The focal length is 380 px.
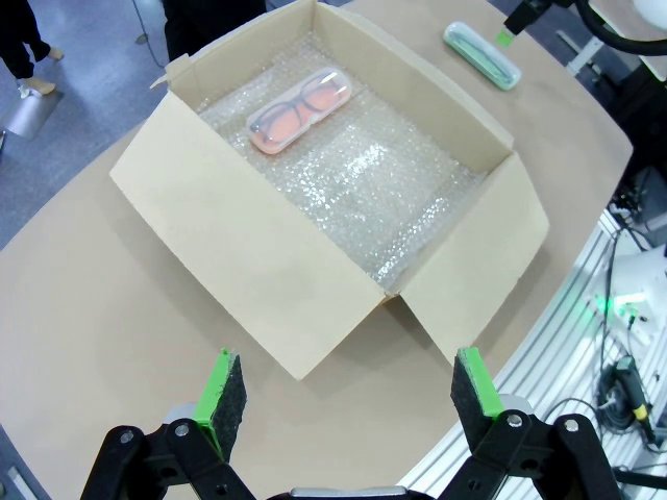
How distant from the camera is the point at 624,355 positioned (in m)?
0.648

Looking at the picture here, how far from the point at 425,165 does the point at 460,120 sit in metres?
0.080

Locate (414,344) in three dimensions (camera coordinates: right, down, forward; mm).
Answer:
(100, 110, 452)

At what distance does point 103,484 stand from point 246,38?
50.4cm

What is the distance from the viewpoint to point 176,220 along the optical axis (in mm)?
390

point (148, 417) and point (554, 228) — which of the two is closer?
point (148, 417)

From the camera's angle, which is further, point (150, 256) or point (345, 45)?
point (345, 45)

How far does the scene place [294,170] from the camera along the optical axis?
47.6cm

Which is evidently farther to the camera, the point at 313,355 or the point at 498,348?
the point at 498,348

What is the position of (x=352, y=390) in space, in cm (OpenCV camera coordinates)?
(2.3, 15.9, 42.7)

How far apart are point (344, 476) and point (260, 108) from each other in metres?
0.482

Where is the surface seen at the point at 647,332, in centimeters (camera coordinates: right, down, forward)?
(72.9, 17.9, 64.5)

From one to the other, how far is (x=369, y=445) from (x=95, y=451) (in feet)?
1.127

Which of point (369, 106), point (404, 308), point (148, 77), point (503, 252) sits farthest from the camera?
point (148, 77)

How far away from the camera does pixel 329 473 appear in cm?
39.6

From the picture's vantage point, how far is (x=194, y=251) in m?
0.388

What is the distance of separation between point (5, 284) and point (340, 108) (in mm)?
548

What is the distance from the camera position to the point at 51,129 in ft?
4.578

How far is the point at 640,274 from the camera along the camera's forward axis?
1.987ft

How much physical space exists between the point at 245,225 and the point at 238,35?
257 millimetres

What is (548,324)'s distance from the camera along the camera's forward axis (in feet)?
2.113

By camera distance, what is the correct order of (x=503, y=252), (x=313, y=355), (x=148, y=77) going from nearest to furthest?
1. (x=313, y=355)
2. (x=503, y=252)
3. (x=148, y=77)

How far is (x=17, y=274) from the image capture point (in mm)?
397
